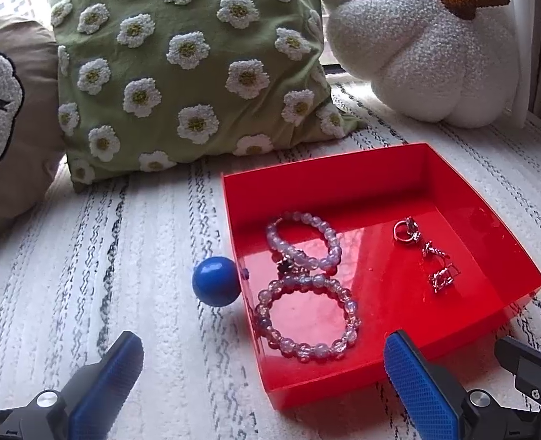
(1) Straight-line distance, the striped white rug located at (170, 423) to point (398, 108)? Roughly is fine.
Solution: 463 mm
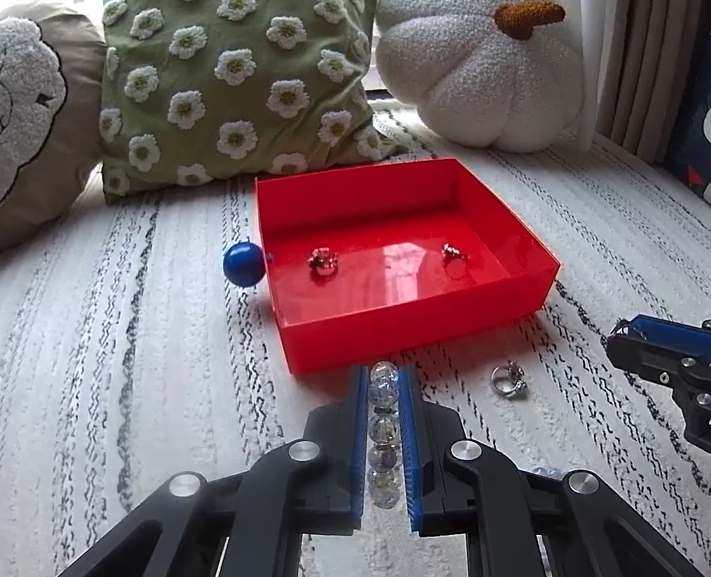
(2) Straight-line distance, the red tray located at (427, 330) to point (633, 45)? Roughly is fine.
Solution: 688 mm
